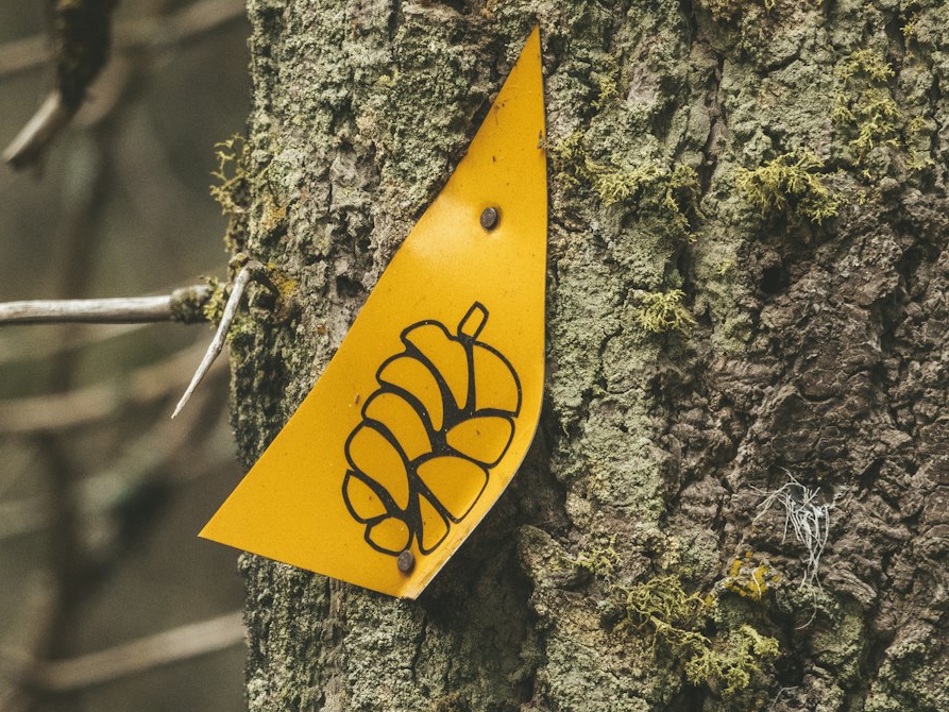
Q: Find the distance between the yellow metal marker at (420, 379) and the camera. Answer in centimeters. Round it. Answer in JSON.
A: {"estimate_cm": 35}
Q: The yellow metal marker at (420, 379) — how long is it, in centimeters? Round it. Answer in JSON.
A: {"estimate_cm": 14}
